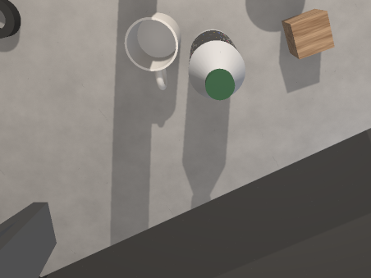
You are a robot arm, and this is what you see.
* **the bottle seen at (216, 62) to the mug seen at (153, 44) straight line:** 186mm.
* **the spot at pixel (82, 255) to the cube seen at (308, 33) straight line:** 594mm.
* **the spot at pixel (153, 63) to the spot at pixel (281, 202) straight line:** 1063mm.
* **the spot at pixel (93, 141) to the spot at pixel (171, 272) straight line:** 1135mm.
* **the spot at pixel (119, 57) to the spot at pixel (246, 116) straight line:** 230mm.
